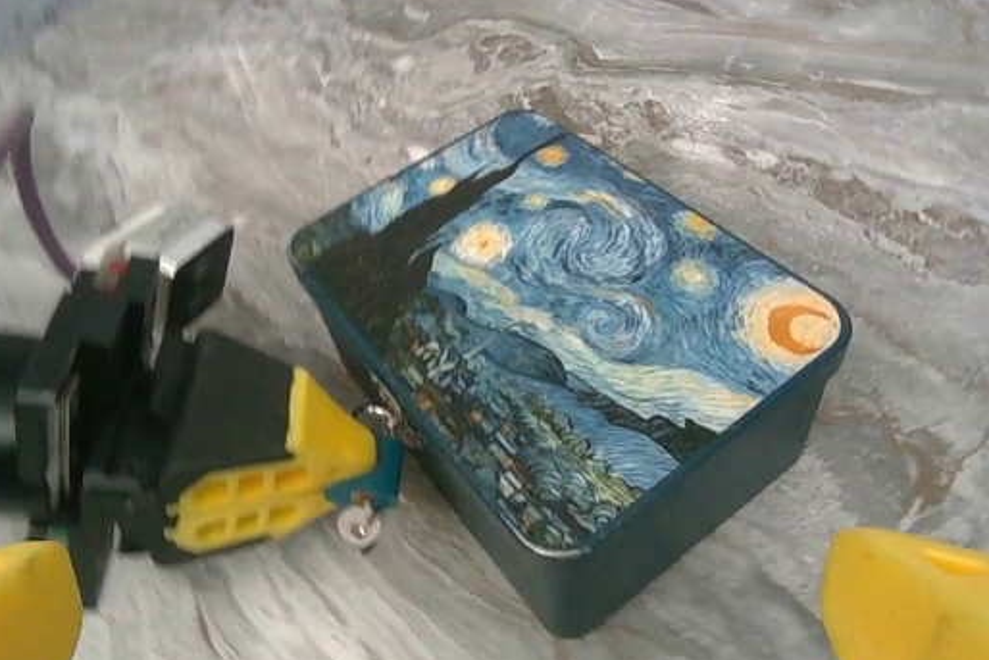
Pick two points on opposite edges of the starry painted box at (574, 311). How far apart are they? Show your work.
True size ~ 18.2 cm
Edges: (448, 146), (730, 515)
Size in pixels = sqrt((730 - 448)**2 + (515 - 146)**2) = 464 px
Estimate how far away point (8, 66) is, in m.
0.631
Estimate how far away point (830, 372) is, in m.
0.236
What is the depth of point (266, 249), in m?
0.418
